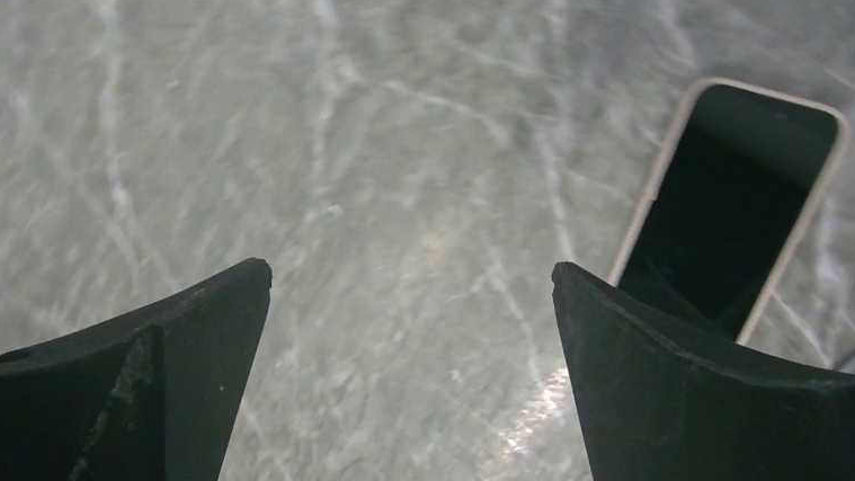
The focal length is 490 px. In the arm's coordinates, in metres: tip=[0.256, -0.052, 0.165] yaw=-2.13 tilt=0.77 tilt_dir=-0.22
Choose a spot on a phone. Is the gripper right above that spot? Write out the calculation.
Phone: at (747, 159)
Going straight down, the gripper lands at: (497, 201)
Offset right in the image ≈ 0.132 m
Offset up in the image ≈ 0.028 m
Image right, in the arm's axes = (cos(yaw), sin(yaw)) = (cos(-2.13), sin(-2.13)) = (-0.531, -0.848)
Image up, in the arm's axes = (-sin(yaw), cos(yaw)) = (0.848, -0.531)
Move = offset right × image right + offset up × image up = 0.132 × (-0.531, -0.848) + 0.028 × (0.848, -0.531) = (-0.046, -0.127) m
Goal = tip + move = (0.256, -0.052) + (-0.046, -0.127) = (0.210, -0.179) m
Distance to move = √((-0.046)² + (-0.127)²) = 0.135 m
Lined up (within 0.02 m)? 0.135 ≥ 0.02, so no
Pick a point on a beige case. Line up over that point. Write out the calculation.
Beige case: at (704, 83)
Going straight down, the gripper lands at: (497, 201)
Offset right in the image ≈ 0.109 m
Offset up in the image ≈ 0.068 m
Image right, in the arm's axes = (cos(yaw), sin(yaw)) = (cos(-2.13), sin(-2.13)) = (-0.531, -0.848)
Image up, in the arm's axes = (-sin(yaw), cos(yaw)) = (0.848, -0.531)
Move = offset right × image right + offset up × image up = 0.109 × (-0.531, -0.848) + 0.068 × (0.848, -0.531) = (0.000, -0.129) m
Goal = tip + move = (0.256, -0.052) + (0.000, -0.129) = (0.256, -0.181) m
Distance to move = √(0.000² + (-0.129)²) = 0.129 m
Lined up before the move (within 0.02 m)? 0.129 ≥ 0.02, so no
